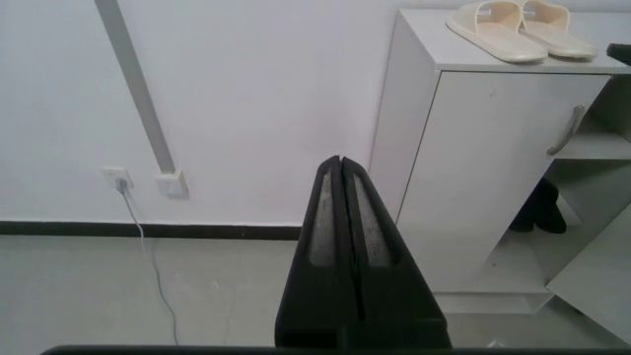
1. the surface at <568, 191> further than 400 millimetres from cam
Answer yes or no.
yes
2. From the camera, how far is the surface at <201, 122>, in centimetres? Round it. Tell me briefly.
The depth of the surface at <201, 122> is 87 centimetres.
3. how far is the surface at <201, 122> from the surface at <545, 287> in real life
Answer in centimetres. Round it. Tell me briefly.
From the surface at <545, 287> to the surface at <201, 122> it is 110 centimetres.
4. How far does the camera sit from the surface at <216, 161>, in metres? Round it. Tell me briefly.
From the viewpoint of this photo, the surface at <216, 161> is 0.96 metres away.
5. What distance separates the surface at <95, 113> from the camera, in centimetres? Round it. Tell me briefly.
From the lens, the surface at <95, 113> is about 85 centimetres away.
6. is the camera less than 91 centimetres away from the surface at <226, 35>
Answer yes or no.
yes
